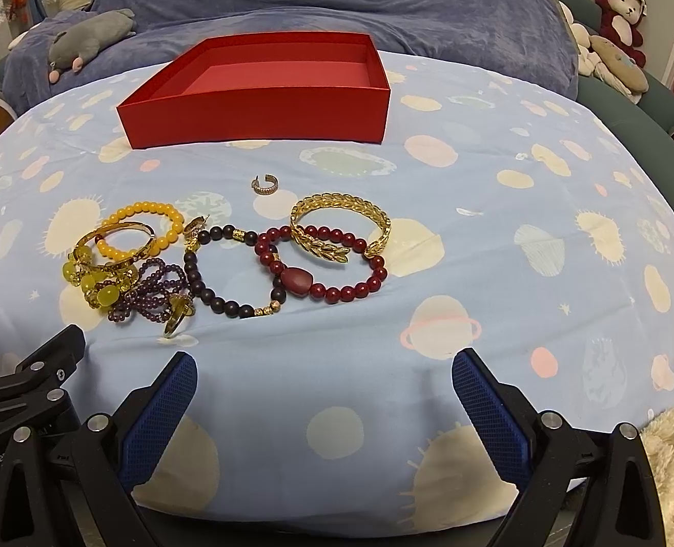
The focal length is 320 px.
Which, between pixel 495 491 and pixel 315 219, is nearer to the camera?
pixel 495 491

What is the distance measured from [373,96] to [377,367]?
19.1cm

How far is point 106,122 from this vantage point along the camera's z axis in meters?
0.286

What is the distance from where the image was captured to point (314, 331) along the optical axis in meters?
0.151

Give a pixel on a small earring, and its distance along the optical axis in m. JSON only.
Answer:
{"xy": [265, 185], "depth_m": 0.213}

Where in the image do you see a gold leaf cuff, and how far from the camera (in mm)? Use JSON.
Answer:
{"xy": [338, 225], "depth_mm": 193}

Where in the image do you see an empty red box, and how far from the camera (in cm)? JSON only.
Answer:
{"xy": [267, 92], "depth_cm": 20.9}

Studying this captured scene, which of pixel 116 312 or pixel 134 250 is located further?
pixel 134 250

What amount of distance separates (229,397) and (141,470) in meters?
0.068

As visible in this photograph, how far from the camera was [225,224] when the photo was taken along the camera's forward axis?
190 mm

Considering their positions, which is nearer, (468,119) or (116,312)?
(116,312)

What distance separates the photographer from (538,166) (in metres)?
0.258

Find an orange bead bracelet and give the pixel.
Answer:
[161,244]

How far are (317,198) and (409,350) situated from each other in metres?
0.109

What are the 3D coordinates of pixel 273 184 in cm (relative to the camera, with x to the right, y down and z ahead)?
(-4.4, -6.3, 21.5)

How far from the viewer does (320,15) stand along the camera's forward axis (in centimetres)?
78.0

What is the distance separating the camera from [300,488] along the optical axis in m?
0.108

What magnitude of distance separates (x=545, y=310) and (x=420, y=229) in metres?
0.095

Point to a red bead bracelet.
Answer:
(324,266)

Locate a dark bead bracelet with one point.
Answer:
[226,276]

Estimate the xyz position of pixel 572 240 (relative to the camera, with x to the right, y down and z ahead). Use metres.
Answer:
(0.185, -0.024, 0.198)

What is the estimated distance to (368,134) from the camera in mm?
242

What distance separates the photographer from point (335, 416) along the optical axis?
12.8 cm
